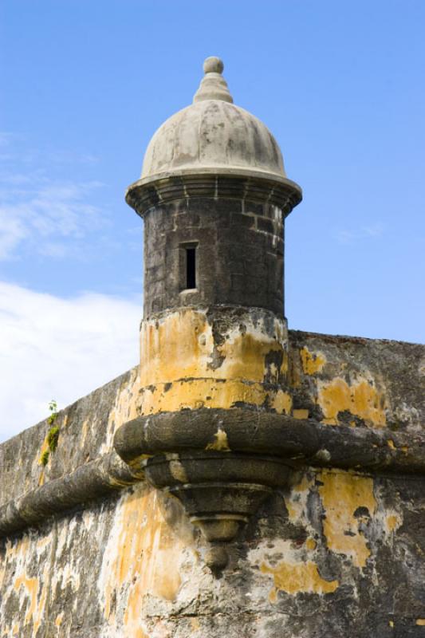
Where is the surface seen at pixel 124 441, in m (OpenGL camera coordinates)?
(-0.50, -0.70, -11.57)

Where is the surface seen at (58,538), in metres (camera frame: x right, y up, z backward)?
(-1.12, -1.60, -14.86)

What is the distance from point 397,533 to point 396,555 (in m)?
0.14

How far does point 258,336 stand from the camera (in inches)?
454

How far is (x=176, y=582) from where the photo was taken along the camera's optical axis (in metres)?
11.5

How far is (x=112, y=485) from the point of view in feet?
42.7

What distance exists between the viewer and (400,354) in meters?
12.7

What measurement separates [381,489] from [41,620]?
3644 millimetres

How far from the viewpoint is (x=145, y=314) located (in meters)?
12.0

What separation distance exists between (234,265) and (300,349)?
0.81 metres

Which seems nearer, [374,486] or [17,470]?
[374,486]

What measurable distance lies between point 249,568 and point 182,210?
82.2 inches

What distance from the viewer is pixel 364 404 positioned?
1228 cm

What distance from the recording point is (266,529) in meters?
11.5

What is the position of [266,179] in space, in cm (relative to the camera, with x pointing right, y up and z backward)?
(31, 80, -1173)

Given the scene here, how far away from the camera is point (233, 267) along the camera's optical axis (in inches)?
457

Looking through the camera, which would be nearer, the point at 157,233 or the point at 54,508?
the point at 157,233

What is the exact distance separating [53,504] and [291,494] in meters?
3.47

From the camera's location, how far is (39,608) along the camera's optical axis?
1498 centimetres

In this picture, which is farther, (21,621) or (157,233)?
(21,621)

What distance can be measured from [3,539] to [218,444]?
6.14 metres
